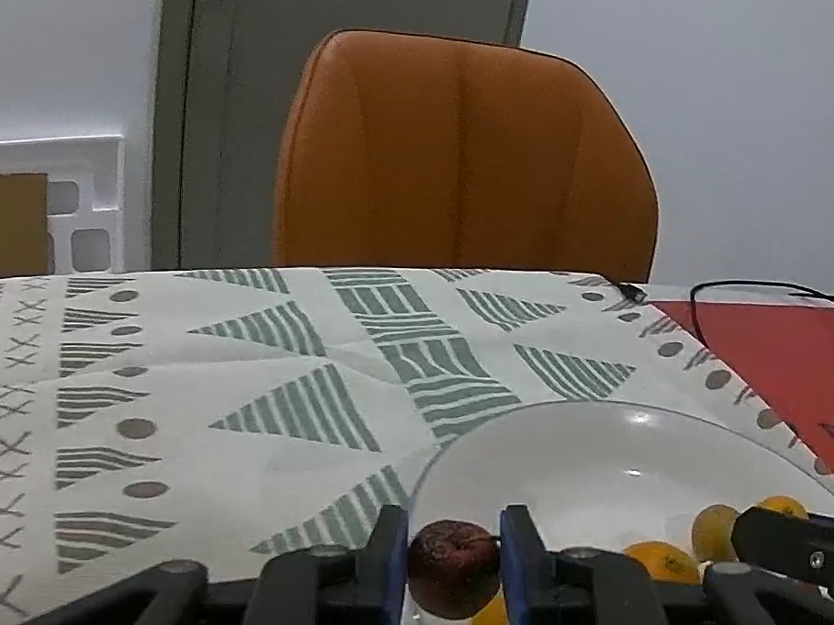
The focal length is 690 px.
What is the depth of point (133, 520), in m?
0.24
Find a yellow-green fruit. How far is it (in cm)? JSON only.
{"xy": [711, 531], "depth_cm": 27.6}
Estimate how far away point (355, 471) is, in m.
0.30
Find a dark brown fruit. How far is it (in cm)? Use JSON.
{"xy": [451, 556], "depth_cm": 13.0}
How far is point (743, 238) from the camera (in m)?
1.08
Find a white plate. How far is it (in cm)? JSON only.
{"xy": [603, 474], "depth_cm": 30.6}
